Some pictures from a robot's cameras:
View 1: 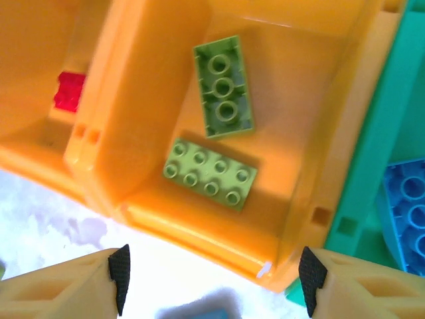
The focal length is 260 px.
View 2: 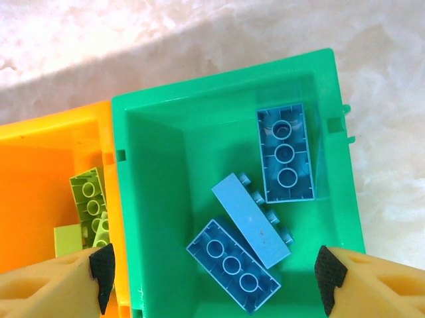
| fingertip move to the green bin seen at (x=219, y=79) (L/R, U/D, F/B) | 0 inches right, 2 inches up, 3 inches forward |
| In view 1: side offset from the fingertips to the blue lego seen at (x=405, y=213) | 4 inches right |
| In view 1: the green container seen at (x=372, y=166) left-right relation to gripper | Right |
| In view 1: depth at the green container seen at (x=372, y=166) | 4 inches |
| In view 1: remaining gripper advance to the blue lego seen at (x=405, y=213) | 2 inches |
